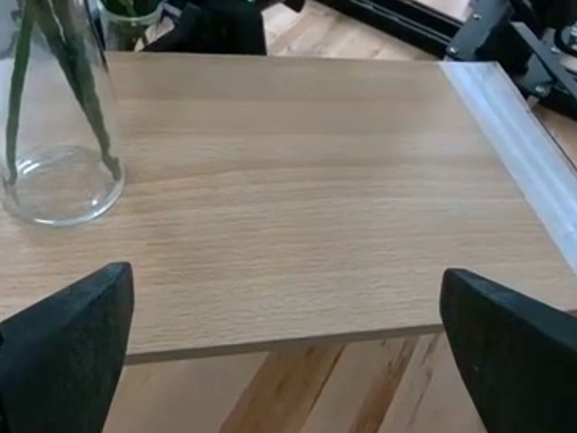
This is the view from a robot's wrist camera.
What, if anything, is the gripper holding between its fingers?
The gripper isn't holding anything between its fingers.

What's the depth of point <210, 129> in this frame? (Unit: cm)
28.5

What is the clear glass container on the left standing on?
The clear glass container is standing on the light wooden board.

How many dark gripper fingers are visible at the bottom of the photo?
Two fingers

